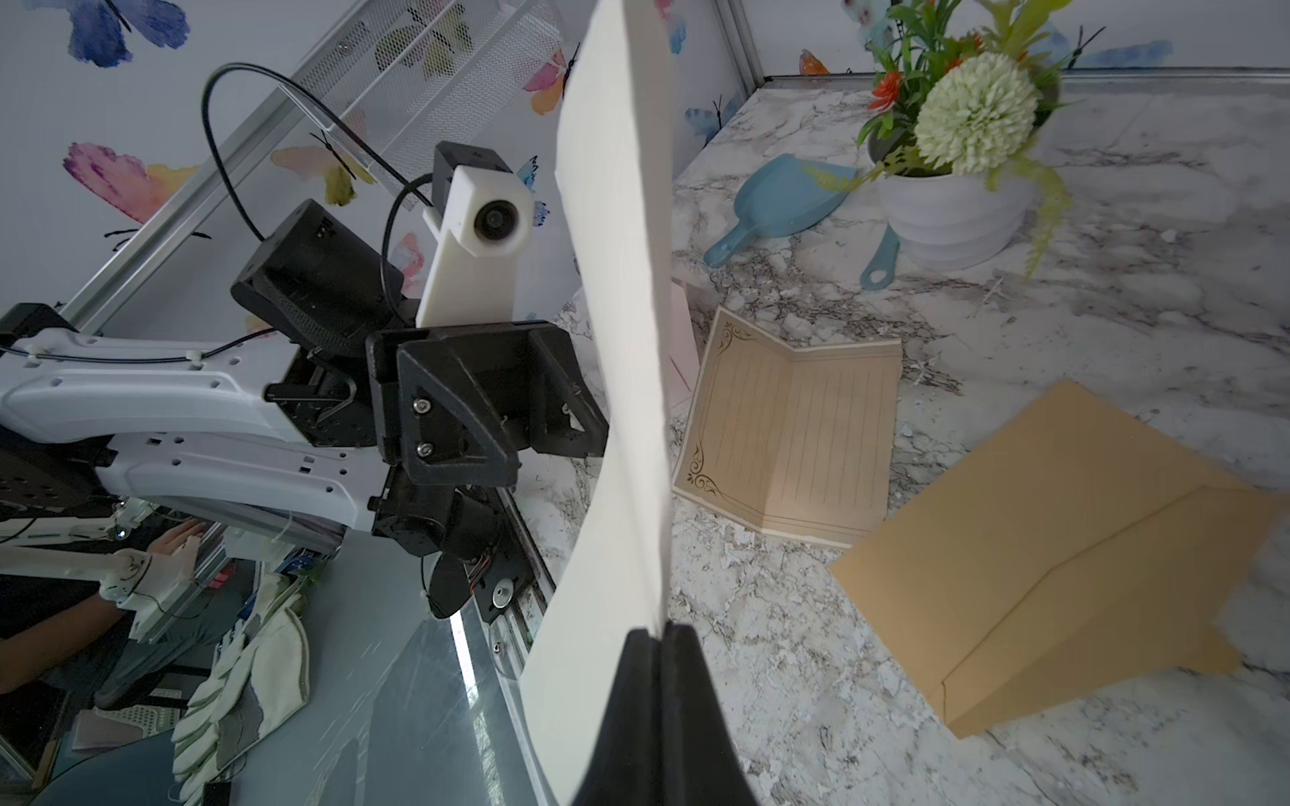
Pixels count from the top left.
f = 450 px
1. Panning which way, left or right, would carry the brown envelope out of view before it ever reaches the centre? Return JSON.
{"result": "left"}
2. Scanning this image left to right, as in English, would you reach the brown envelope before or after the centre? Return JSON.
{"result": "after"}
